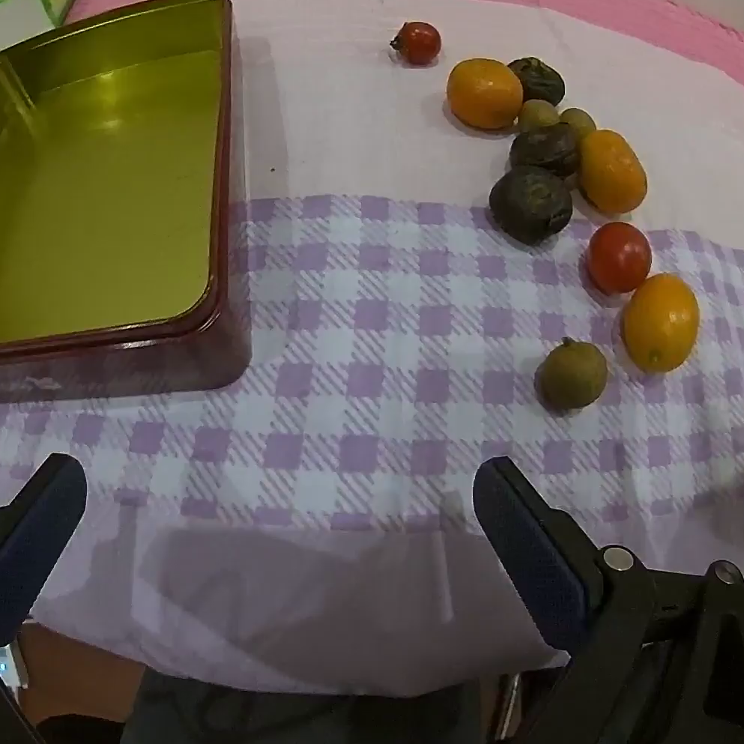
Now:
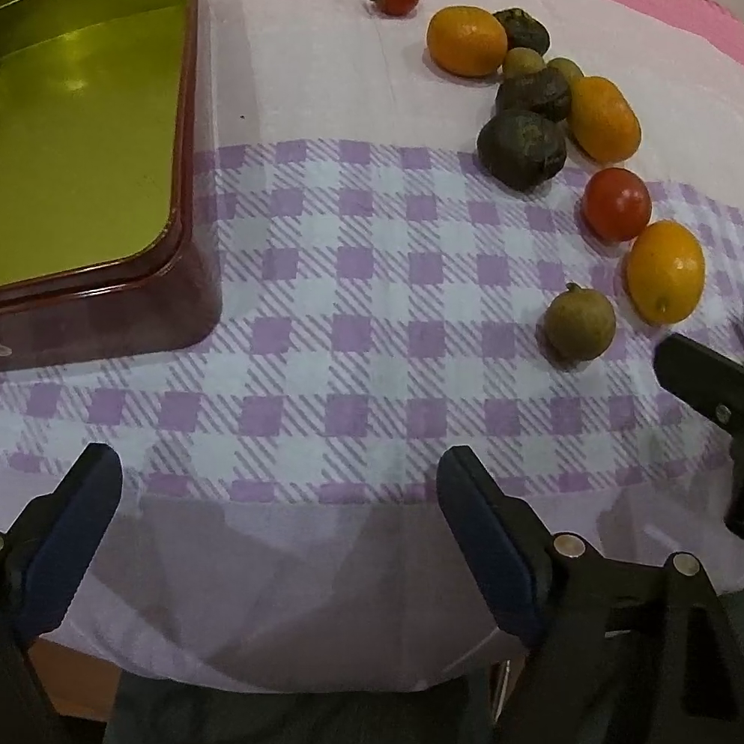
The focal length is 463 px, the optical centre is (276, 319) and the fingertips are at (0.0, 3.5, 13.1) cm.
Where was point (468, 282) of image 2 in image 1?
[474, 334]
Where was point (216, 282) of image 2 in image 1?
[247, 330]
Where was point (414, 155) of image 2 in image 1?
[430, 210]
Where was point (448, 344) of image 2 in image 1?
[452, 391]
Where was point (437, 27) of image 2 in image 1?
[455, 81]
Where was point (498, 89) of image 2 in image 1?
[513, 142]
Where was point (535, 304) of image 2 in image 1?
[535, 353]
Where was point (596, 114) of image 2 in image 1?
[603, 169]
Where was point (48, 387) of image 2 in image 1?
[92, 418]
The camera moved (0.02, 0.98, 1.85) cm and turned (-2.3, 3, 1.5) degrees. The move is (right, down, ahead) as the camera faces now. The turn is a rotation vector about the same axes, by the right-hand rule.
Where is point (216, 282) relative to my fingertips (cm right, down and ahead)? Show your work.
Match in image 1: (247, 330)
Lens distortion: small
With the camera's turn undone = (247, 330) rotated by (2.3, -3, -1.5) degrees = (223, 312)
Parallax in y = 312 − 282 = 30 px
Pixels from centre = 312 − 319 = -7 px
Depth = (focal length × move down − pixels from centre × move ahead) ÷ parallax = (463 × 0.98 − (-7) × 1.85) ÷ 30 = (453.74 − (-12.95)) ÷ 30 = 466.69 ÷ 30 = 15.6 cm
Right of the camera = (x − centre x) × depth ÷ focal length = (216 − 276) × 15.6 ÷ 463 = -2.0 cm
Down from the camera = (y − centre y) × depth ÷ focal length = (282 − 319) × 15.6 ÷ 463 = -1.2 cm
From the fingertips = (right, down, depth) − fingertips = (-2.0, -1.2, 15.6) − (0.0, 3.5, 13.1) = (-2.0, -4.7, 2.5) cm
Between the fingers? no
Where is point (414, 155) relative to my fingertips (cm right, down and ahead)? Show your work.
Match in image 1: (430, 210)
Lens distortion: too large to triangulate
Depth ≈ 17.3 cm
Right of the camera ≈ 5.6 cm
Down from the camera ≈ -6.6 cm
From the fingertips = (right, down, depth) − fingertips = (5.6, -6.6, 17.3) − (0.0, 3.5, 13.1) = (5.6, -10.1, 4.2) cm
Between the fingers? no
